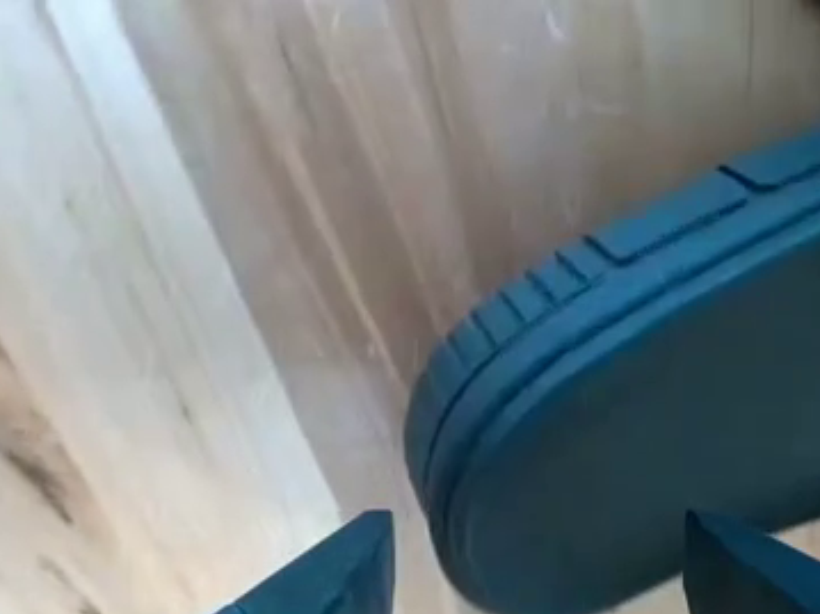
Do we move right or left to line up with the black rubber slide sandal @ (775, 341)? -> right
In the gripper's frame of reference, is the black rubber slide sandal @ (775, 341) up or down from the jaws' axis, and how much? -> 1.0 in up
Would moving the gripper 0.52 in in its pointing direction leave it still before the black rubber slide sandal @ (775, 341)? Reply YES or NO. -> YES
